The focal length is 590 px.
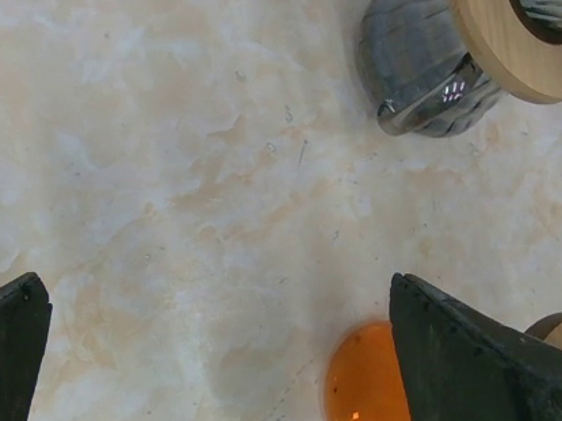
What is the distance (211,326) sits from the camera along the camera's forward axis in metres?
0.324

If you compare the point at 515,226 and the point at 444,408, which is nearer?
the point at 444,408

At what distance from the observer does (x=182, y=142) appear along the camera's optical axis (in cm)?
33.0

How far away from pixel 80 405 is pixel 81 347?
29 millimetres

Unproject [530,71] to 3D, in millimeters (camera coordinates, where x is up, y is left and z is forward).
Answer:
(72, -127, 315)

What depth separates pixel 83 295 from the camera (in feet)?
0.956

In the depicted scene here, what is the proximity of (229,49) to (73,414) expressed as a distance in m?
0.224

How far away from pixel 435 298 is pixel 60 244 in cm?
21.7

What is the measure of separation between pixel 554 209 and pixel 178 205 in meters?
0.308

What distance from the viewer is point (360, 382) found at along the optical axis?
0.345 meters

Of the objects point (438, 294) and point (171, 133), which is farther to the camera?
point (171, 133)

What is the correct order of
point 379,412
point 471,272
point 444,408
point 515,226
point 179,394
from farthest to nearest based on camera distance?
point 515,226, point 471,272, point 379,412, point 179,394, point 444,408

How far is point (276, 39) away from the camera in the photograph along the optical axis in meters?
0.371

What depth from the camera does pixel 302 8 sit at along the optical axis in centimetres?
38.5

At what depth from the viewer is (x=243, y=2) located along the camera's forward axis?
36.3 centimetres

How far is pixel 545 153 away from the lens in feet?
1.575

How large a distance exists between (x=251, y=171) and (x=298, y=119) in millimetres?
49

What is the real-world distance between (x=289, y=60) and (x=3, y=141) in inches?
7.15

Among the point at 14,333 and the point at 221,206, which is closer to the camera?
the point at 14,333

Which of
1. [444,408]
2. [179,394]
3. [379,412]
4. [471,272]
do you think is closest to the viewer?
[444,408]

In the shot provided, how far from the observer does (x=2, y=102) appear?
0.933 ft

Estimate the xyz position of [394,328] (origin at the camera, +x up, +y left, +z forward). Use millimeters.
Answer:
(-29, -28, 149)

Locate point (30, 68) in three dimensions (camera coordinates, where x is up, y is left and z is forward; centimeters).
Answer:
(7.5, 13.1, 29.4)
